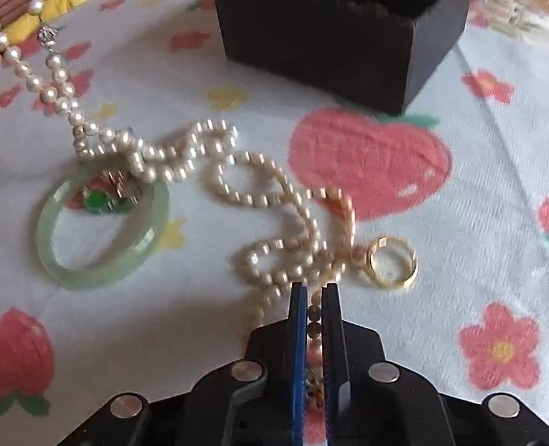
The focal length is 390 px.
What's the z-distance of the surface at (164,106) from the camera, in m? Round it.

0.22 meters

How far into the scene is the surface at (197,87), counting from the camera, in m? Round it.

0.23 meters

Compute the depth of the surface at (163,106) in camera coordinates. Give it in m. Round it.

0.22 meters

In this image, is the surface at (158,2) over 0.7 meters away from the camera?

No

